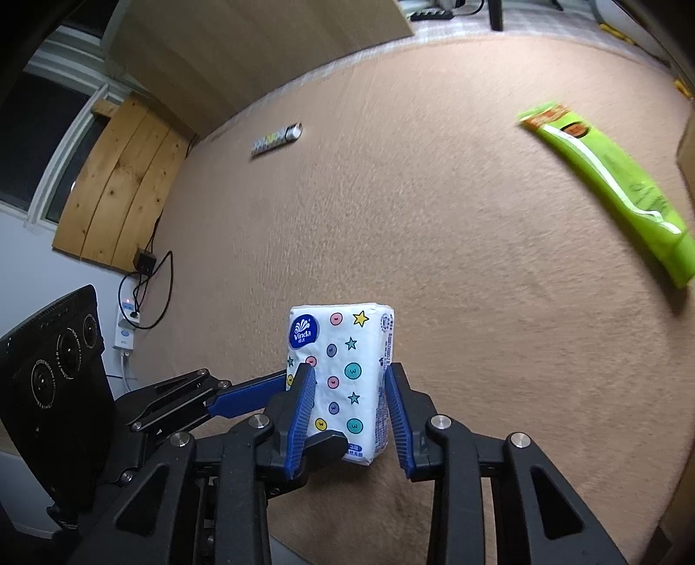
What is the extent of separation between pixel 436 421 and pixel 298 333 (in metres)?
0.080

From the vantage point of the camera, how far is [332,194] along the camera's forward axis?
0.204 m

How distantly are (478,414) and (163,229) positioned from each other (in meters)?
0.631

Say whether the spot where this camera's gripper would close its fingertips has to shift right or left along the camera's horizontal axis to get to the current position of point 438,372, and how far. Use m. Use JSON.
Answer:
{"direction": "right", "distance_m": 0.046}

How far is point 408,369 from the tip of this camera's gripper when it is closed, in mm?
35

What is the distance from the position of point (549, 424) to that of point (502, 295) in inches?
2.88

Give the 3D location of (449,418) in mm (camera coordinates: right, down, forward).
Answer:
(33, 39, 79)

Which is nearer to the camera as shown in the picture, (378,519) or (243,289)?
(378,519)

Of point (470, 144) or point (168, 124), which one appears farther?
point (168, 124)

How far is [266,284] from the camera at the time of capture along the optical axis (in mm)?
224

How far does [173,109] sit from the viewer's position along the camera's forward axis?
415mm

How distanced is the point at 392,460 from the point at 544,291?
12.5 centimetres

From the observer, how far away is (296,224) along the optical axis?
21.9 cm

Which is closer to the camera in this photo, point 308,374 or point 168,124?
point 308,374

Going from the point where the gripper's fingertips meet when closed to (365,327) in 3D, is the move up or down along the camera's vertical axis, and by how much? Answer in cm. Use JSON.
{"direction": "up", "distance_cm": 2.5}

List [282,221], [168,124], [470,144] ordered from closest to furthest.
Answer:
1. [470,144]
2. [282,221]
3. [168,124]

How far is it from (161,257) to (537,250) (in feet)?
1.857

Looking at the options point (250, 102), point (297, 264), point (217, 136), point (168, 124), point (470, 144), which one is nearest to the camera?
point (470, 144)

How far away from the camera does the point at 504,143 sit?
135 millimetres

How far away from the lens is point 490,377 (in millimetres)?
119

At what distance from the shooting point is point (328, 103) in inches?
9.75

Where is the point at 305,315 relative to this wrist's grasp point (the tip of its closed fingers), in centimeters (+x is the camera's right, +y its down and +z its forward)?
(-2.3, -3.0, 0.2)

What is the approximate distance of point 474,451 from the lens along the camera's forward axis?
0.063 m

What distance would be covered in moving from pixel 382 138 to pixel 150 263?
50.7 centimetres

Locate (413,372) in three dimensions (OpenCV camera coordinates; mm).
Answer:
(36, 39, 141)

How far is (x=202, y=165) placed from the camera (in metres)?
0.429

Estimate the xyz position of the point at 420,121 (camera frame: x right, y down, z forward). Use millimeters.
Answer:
(57, -144, 174)
